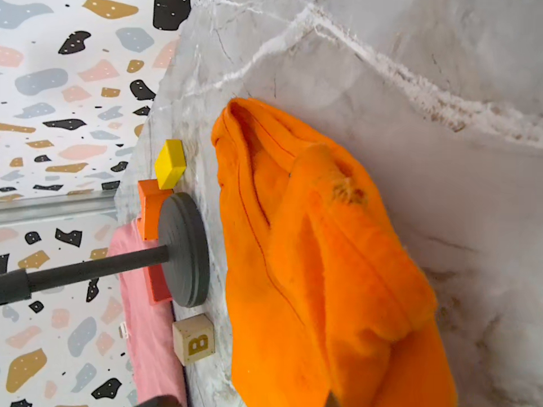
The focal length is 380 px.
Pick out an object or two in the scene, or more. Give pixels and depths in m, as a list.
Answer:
- wooden letter block (193,338): 0.393 m

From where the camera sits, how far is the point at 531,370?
0.114 metres

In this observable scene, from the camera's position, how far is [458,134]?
0.129 metres

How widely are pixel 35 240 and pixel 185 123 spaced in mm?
540

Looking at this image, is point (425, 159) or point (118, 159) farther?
point (118, 159)

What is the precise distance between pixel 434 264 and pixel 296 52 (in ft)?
0.449

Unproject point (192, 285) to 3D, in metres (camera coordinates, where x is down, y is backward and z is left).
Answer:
(0.072, -0.395, 0.070)

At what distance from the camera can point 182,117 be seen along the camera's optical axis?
412 mm

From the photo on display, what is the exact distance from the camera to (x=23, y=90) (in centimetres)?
49.0

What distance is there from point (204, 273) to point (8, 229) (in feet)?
1.848

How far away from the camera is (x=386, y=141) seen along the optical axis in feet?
0.535

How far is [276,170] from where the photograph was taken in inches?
8.82

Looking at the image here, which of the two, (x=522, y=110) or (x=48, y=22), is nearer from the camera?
(x=522, y=110)

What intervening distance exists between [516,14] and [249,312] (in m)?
0.226

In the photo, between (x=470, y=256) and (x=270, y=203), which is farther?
(x=270, y=203)

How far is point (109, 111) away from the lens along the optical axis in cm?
56.2

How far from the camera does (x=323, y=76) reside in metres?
0.198

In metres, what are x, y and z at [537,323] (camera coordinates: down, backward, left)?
(0.038, -0.110, -0.088)
